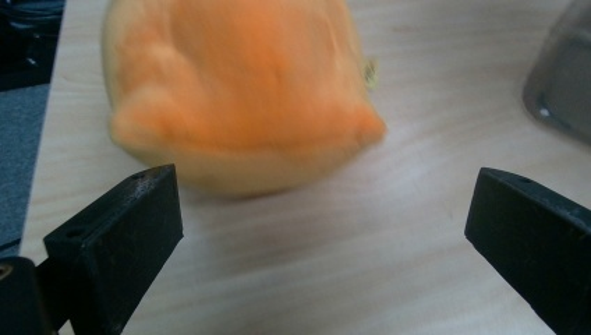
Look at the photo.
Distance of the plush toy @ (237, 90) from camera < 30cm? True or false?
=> True
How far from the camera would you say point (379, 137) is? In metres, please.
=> That's 0.138m.
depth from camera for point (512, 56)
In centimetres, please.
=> Somewhere near 24.5cm.
